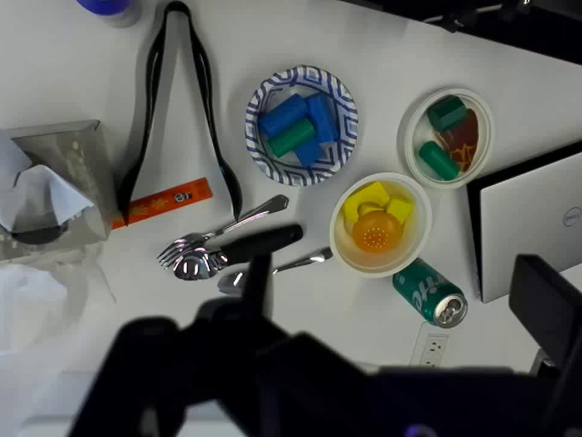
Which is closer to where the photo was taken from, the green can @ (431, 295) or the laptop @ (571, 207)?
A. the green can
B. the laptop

A

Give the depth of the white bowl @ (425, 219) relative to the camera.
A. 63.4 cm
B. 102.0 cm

A

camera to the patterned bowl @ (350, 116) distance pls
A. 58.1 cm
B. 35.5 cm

A

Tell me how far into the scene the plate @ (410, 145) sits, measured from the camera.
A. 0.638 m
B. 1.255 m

A

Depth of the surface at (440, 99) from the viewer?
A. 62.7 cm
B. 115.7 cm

A

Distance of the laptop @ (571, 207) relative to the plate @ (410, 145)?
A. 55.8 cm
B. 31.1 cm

B

